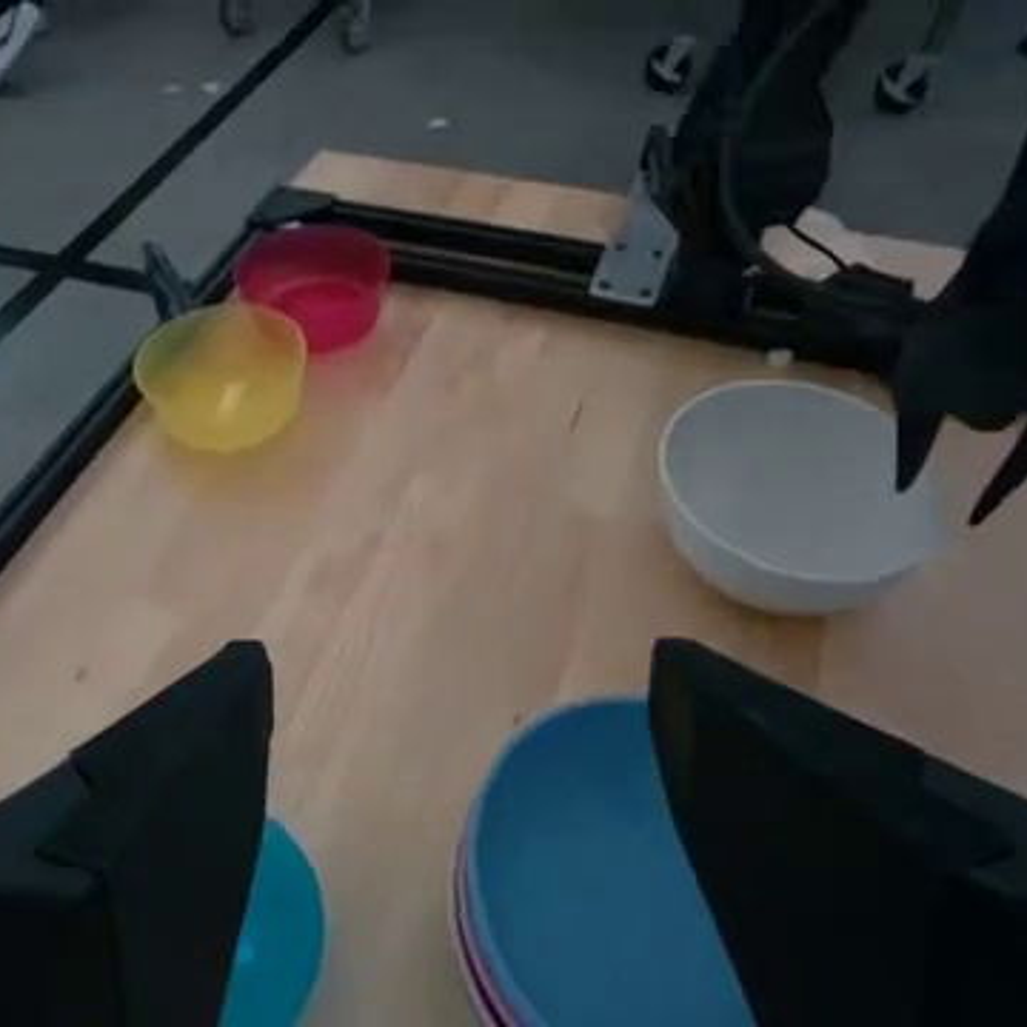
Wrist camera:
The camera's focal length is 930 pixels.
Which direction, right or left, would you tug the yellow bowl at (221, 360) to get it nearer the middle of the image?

right

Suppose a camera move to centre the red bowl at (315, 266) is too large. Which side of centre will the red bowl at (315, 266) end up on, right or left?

right

